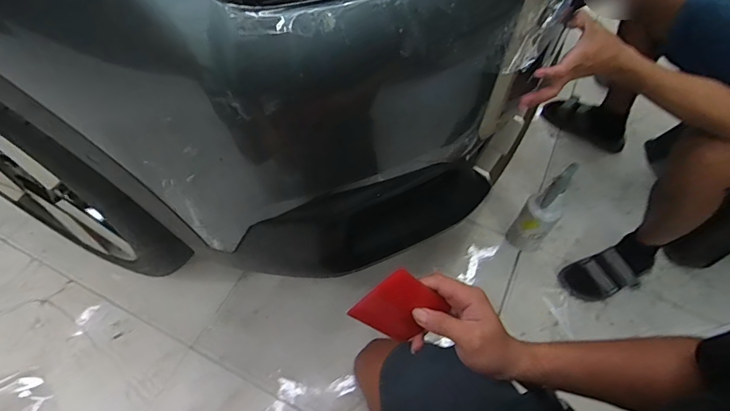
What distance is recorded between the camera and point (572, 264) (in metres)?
0.988

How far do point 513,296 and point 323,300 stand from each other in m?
0.452

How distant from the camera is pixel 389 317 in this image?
1.485ft

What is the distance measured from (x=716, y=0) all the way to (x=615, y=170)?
1.552ft

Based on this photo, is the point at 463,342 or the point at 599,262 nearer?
the point at 463,342

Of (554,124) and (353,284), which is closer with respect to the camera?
(353,284)

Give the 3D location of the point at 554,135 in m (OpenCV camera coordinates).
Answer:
(0.573, -0.212, 1.284)

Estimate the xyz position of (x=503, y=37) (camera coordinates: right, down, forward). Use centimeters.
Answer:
(15.5, -18.8, 47.3)

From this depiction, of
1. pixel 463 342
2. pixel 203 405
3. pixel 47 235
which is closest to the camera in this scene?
pixel 463 342

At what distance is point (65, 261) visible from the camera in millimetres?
1063

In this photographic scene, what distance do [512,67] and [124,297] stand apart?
98.6cm

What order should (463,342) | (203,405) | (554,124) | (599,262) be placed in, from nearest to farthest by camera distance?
(463,342), (203,405), (599,262), (554,124)

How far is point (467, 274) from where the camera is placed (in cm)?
103.5

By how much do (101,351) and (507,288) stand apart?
37.18 inches

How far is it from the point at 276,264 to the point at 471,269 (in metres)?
0.533

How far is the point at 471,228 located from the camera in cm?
111.1

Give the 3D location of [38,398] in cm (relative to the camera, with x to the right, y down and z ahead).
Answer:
(-69.7, 41.3, 90.5)

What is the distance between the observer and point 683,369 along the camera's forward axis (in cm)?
41.5

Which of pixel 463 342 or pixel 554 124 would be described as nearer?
pixel 463 342

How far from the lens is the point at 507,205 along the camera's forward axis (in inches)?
46.38

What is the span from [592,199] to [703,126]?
0.557m

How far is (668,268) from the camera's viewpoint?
1.043 meters

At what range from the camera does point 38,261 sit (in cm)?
106.9
